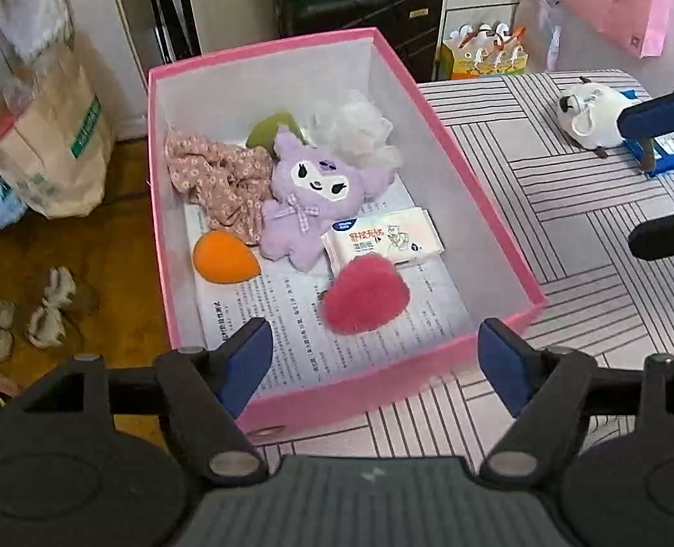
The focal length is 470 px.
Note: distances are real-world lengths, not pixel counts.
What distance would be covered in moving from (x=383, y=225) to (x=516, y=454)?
1.012 ft

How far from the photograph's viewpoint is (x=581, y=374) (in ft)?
0.299

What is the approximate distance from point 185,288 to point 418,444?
0.632ft

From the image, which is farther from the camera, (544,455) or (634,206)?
(634,206)

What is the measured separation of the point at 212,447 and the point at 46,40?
1186mm

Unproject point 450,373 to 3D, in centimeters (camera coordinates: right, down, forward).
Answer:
(7.2, 6.6, 29.9)

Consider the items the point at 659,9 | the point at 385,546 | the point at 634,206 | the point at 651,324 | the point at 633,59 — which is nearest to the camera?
the point at 385,546

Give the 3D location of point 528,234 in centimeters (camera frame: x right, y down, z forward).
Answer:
(17.0, -3.3, 39.9)

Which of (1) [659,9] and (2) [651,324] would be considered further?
(1) [659,9]

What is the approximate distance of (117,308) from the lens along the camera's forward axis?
3.565 feet

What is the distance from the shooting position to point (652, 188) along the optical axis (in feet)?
1.401

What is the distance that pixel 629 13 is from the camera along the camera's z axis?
0.798m

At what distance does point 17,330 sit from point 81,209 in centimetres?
38.0

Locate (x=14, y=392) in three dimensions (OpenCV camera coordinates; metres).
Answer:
(-0.780, 0.311, 0.929)

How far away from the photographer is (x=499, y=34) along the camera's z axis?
4.027ft

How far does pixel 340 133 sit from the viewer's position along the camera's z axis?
388mm

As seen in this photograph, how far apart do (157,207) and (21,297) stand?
1.092 meters

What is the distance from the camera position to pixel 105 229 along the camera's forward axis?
1.192 metres

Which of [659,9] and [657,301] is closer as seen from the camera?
[657,301]

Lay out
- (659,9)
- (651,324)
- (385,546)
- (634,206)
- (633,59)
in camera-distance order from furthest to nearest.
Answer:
1. (633,59)
2. (659,9)
3. (634,206)
4. (651,324)
5. (385,546)

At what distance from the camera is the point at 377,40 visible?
0.376 meters

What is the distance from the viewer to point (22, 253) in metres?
1.151

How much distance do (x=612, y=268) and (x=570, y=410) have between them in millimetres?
368
